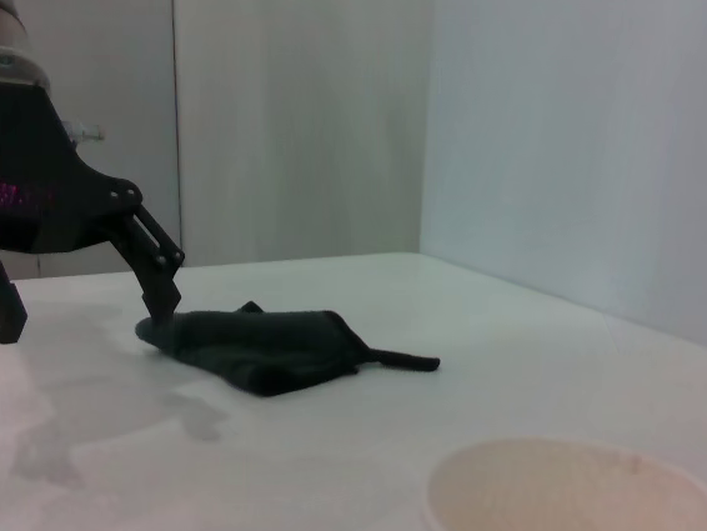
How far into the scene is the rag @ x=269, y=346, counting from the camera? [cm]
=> 47.0 cm
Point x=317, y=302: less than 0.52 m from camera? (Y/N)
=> N
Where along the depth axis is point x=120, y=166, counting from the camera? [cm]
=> 173.5 cm
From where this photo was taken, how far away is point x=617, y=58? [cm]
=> 61.6 cm
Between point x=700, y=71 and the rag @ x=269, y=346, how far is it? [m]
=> 0.370 m
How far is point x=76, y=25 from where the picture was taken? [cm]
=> 161.2 cm
